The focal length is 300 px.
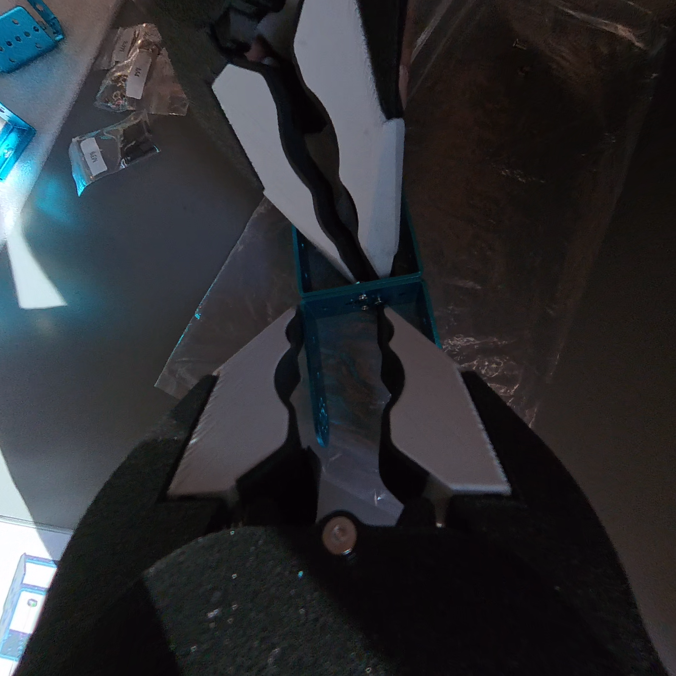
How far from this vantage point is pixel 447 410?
8.0 centimetres

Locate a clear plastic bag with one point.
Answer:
[225,328]

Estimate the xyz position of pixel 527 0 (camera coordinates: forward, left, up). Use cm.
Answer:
(18.7, -11.8, 21.1)

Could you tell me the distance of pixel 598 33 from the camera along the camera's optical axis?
0.572 ft

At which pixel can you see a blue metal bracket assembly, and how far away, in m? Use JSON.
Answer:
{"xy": [397, 291], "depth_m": 0.138}

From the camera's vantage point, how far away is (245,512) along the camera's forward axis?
6.6 cm

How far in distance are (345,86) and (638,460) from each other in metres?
0.184

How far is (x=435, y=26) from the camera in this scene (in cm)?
19.3

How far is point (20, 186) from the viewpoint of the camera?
20.8 centimetres

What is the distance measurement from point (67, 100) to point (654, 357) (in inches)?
15.35

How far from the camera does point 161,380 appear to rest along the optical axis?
164mm

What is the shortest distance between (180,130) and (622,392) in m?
0.289

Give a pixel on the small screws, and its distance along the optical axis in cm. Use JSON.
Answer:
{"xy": [364, 299], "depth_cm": 14.2}

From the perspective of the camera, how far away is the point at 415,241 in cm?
13.6

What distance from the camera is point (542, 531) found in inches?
2.16

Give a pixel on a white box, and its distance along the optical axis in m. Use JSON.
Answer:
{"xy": [24, 611], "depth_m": 0.145}

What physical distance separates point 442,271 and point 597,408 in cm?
9.2

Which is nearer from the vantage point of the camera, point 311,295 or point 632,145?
point 311,295

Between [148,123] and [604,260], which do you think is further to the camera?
[148,123]

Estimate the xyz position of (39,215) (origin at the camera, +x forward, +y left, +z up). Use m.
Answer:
(0.202, 0.193, 0.080)
